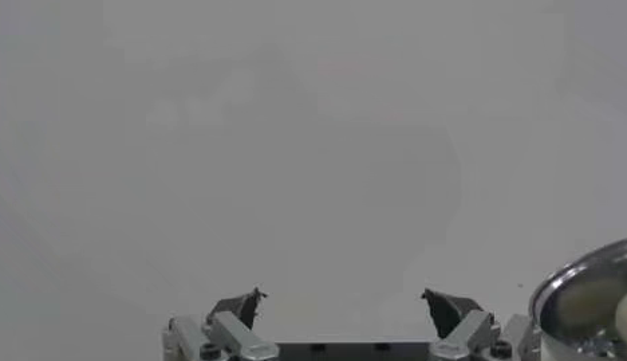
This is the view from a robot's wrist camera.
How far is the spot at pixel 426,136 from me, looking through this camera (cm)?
66.2
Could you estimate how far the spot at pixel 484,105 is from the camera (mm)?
661
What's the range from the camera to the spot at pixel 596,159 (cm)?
67.1
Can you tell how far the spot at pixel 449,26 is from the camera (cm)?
65.1
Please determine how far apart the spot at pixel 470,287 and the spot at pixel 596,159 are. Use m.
0.277
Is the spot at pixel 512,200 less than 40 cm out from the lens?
No
